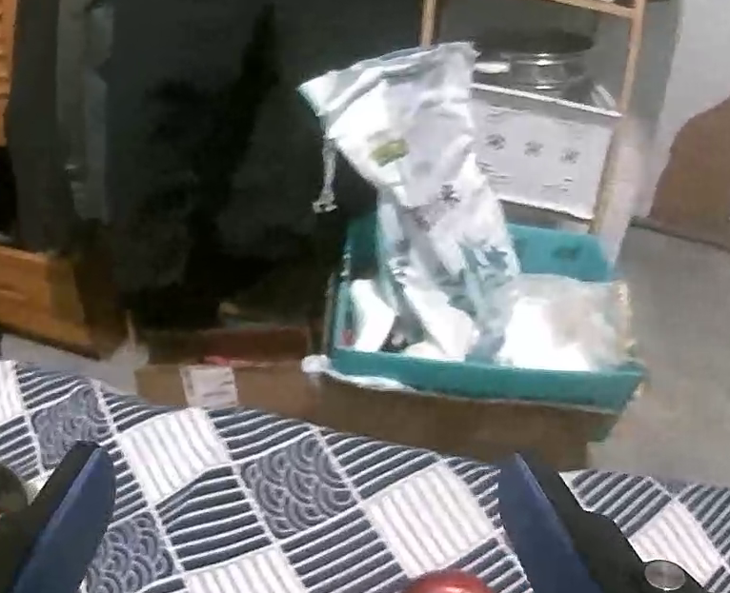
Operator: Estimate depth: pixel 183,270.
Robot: 28.0 in
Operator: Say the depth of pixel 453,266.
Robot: 25.2 in
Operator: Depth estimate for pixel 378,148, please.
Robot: 23.1 in
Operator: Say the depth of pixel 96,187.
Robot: 26.3 in
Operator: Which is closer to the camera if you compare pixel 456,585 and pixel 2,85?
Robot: pixel 456,585
